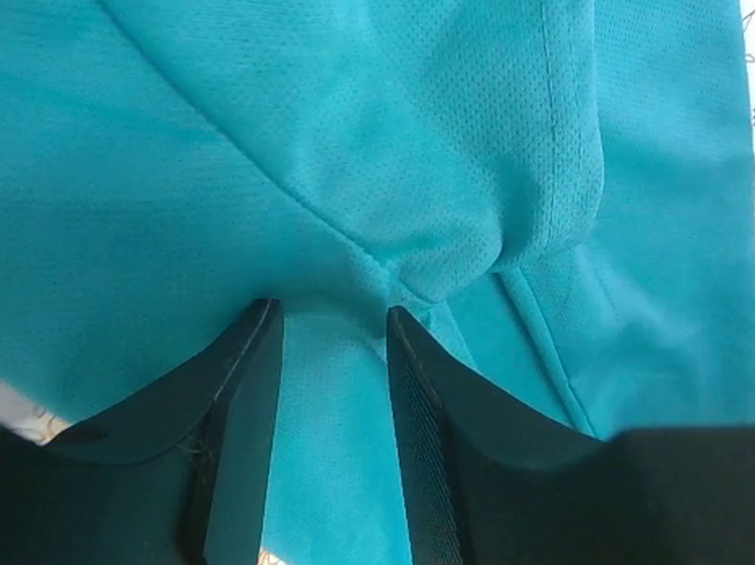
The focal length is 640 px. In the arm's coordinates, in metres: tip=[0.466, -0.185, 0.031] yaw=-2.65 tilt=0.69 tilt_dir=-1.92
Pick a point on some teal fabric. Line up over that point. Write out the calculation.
Teal fabric: at (155, 86)
Where the gripper would land: (315, 304)
Offset right in the image ≈ -0.032 m
Offset up in the image ≈ 0.055 m
Image right, in the arm's axes = (cos(yaw), sin(yaw)) = (cos(-2.65), sin(-2.65)) = (-0.882, -0.472)
Image up, in the arm's axes = (-sin(yaw), cos(yaw)) = (0.472, -0.882)
Move = offset right * image right + offset up * image up = -0.032 * (-0.882, -0.472) + 0.055 * (0.472, -0.882) = (0.054, -0.033) m
New position = tip + move = (0.466, -0.185) + (0.054, -0.033) = (0.520, -0.218) m
Length of the move = sqrt(0.054^2 + (-0.033)^2) = 0.063 m
Lined up before moving (within 0.02 m)? 0.063 >= 0.02, so no
